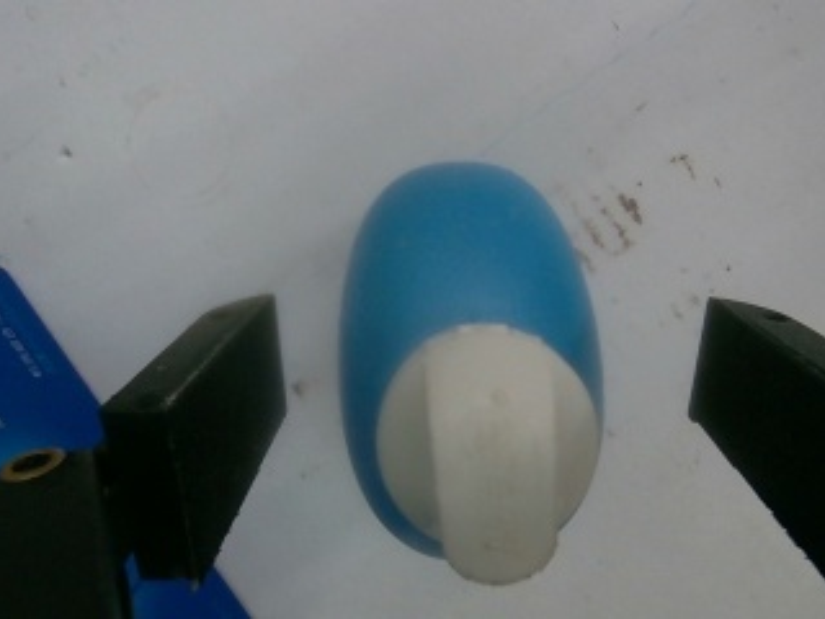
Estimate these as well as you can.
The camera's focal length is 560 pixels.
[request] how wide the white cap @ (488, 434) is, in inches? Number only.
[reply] 1.2
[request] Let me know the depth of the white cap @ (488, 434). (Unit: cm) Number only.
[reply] 7.3
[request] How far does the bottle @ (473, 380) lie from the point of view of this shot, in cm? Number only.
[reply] 7.7
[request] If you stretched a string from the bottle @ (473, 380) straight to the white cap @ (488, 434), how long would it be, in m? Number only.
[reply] 0.008
